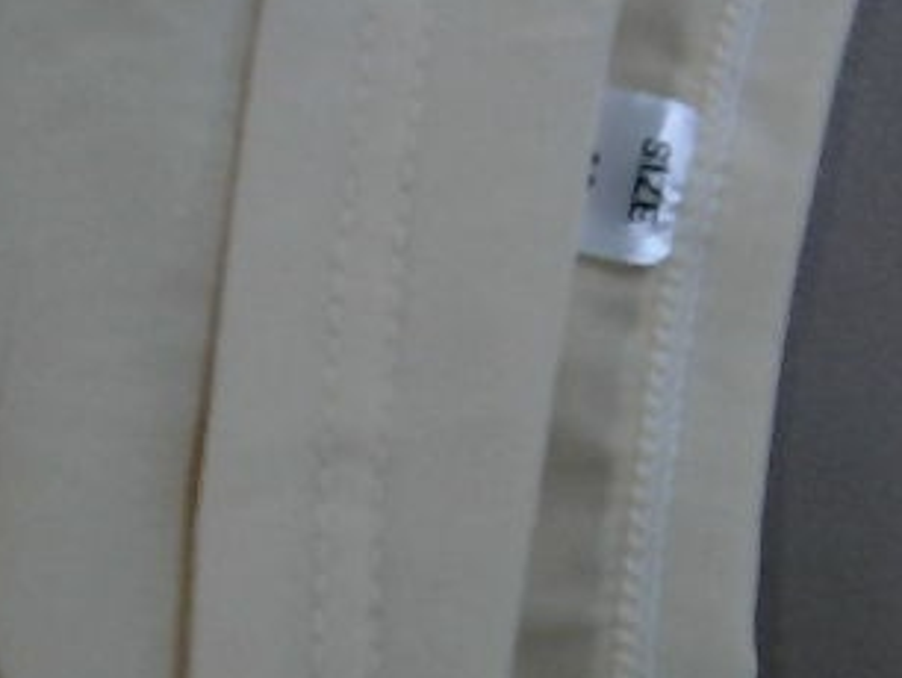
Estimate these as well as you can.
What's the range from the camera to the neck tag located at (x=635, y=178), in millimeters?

About 155mm.

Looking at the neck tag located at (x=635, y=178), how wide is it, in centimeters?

About 1.1cm.

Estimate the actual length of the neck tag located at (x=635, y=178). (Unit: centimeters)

About 2.0cm.

